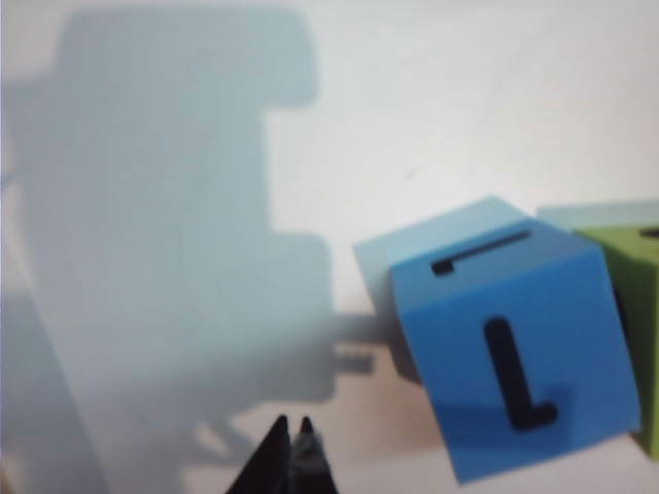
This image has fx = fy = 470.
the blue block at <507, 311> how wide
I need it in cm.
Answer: 4.9 cm
